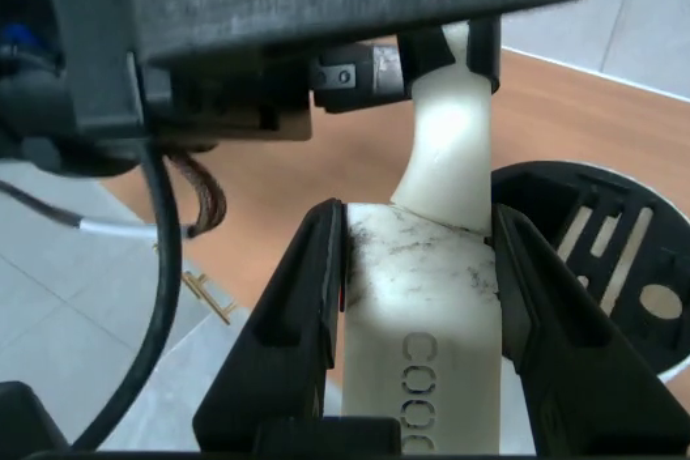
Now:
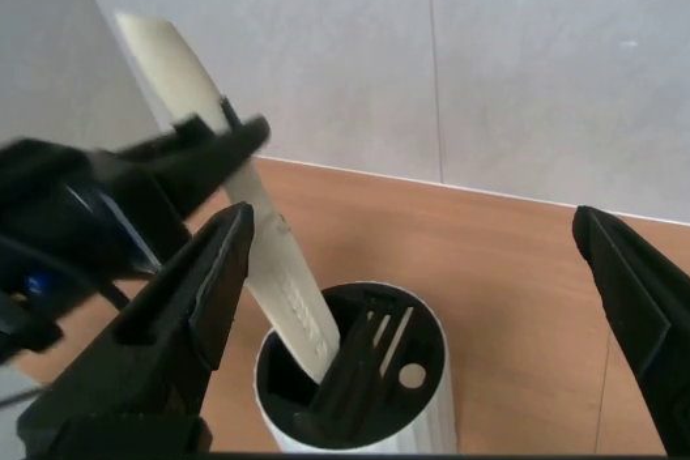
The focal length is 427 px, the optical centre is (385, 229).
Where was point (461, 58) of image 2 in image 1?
out of view
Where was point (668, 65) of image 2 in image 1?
out of view
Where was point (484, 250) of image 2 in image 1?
[642, 160]
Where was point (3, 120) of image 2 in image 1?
out of view
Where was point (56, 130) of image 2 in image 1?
out of view
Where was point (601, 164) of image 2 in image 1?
out of view
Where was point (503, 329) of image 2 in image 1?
hidden
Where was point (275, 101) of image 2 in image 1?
out of view
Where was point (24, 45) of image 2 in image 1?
out of view
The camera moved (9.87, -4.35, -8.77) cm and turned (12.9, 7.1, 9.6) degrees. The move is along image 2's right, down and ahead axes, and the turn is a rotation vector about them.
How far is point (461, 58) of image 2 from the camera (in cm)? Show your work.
In image 1: out of view, so can't triangulate
Depth by eye ≈ 64.0 cm
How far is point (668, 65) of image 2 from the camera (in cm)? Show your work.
In image 1: out of view, so can't triangulate
Depth by eye ≈ 52.8 cm
